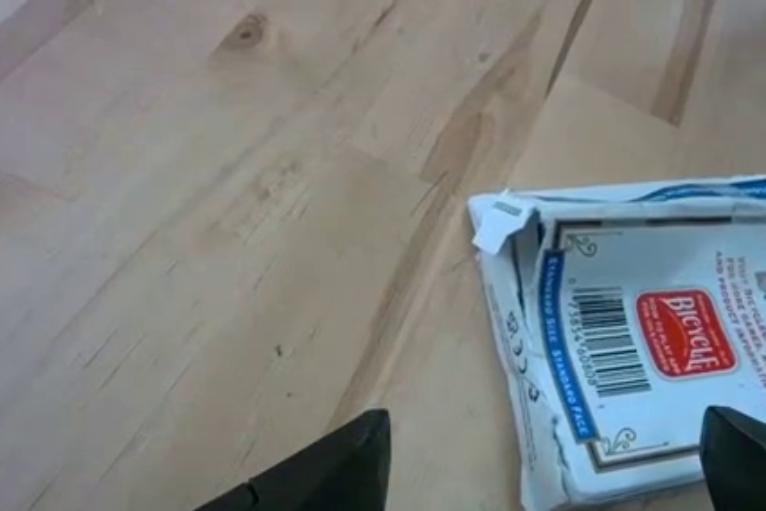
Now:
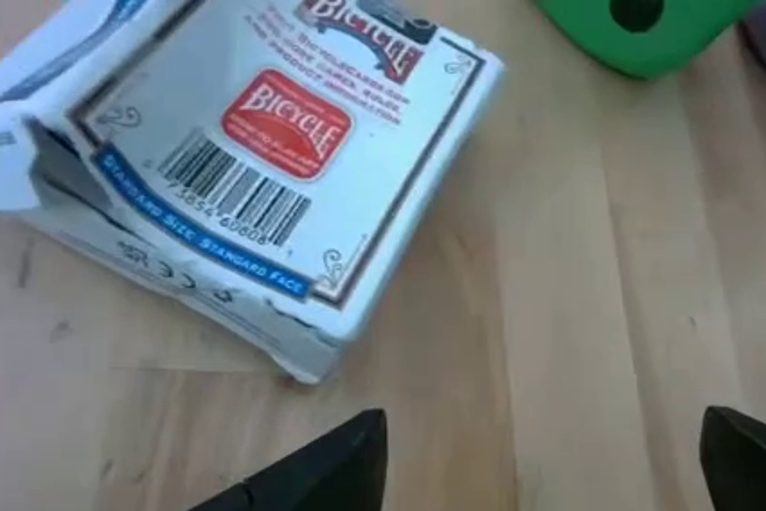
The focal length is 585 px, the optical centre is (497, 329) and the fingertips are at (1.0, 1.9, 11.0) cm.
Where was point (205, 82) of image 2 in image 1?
[652, 267]
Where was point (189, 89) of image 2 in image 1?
[638, 262]
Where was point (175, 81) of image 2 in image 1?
[634, 251]
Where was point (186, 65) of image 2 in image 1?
[650, 248]
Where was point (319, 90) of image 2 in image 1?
[728, 330]
